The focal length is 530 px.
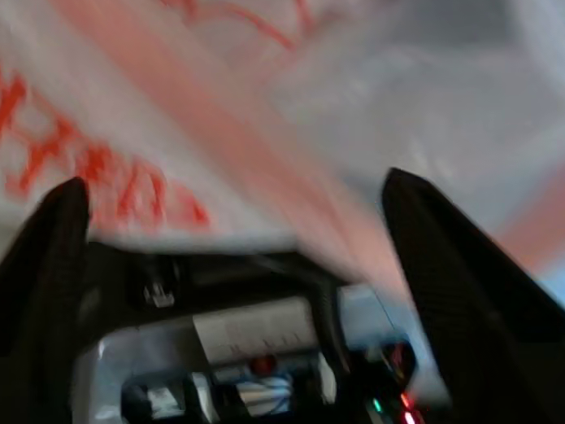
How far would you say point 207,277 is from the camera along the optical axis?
0.40m

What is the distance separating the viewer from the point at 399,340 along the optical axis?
1.741 ft

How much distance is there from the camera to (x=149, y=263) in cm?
41.0

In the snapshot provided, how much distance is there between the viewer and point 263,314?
0.41 m

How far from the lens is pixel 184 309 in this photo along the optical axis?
0.40m

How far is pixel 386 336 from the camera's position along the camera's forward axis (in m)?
0.52

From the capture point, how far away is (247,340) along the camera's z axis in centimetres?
44.6

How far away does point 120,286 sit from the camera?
1.331 ft
